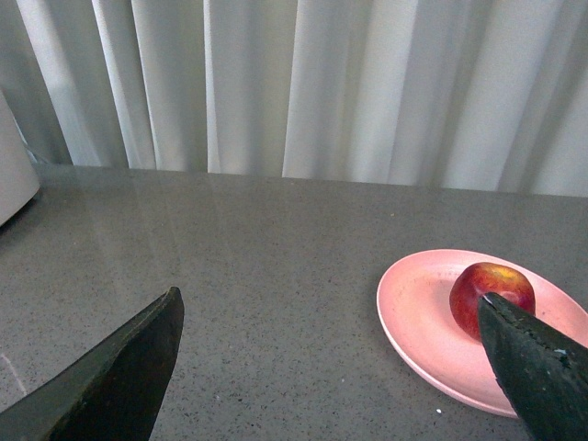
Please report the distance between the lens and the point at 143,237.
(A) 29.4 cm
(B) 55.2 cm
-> B
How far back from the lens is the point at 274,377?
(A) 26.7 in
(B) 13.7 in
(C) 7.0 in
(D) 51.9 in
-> B
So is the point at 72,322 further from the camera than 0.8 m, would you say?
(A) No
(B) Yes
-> A
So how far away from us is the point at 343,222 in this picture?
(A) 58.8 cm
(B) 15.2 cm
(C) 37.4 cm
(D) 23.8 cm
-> A
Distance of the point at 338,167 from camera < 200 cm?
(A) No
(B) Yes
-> B
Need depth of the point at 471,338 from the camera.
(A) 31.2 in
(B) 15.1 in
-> B
